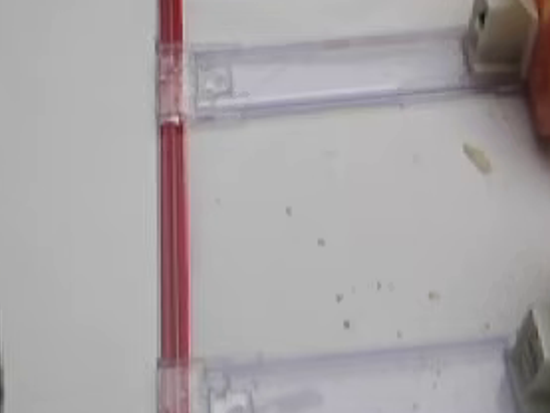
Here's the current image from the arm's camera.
depth of the point at (229, 88) = 40.9 cm
depth of the point at (66, 324) = 36.3 cm
depth of the point at (382, 201) = 38.0 cm
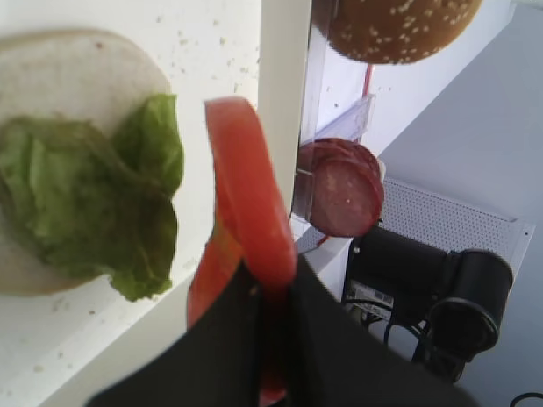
depth of the point at (275, 38) = 21.7 cm
depth of the point at (313, 277) = 10.1 cm
depth of the point at (235, 156) = 10.0 cm
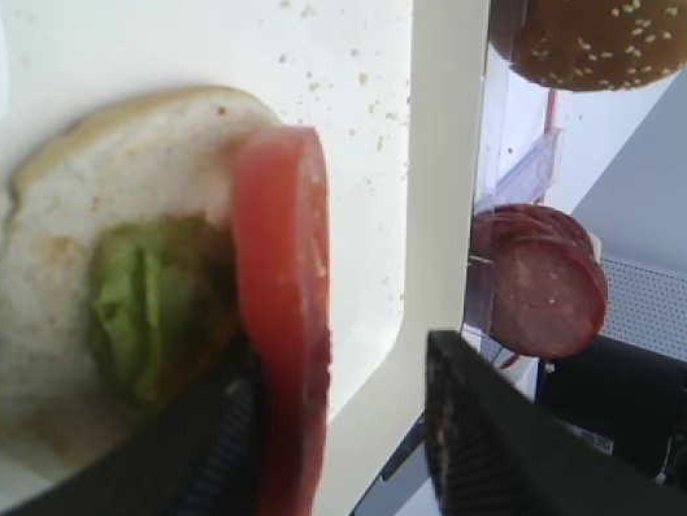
depth of the point at (670, 207) = 158.4 cm
depth of the point at (259, 490) = 11.5 cm
depth of the point at (425, 51) = 21.6 cm
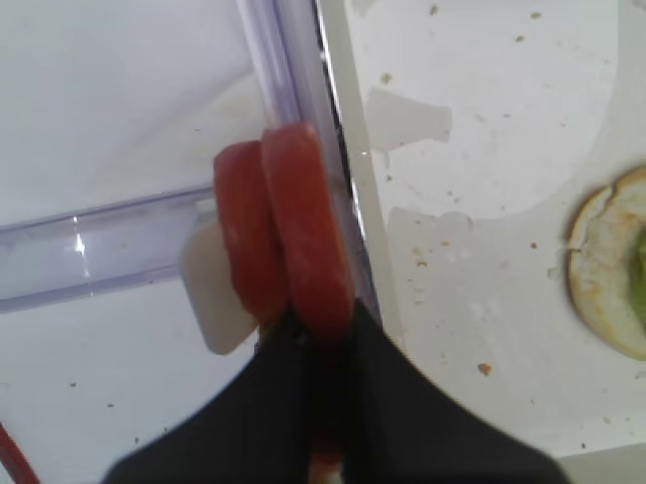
depth of the point at (631, 290) = 18.5 cm
depth of the point at (464, 287) = 19.9 cm
depth of the point at (175, 139) = 17.7 cm
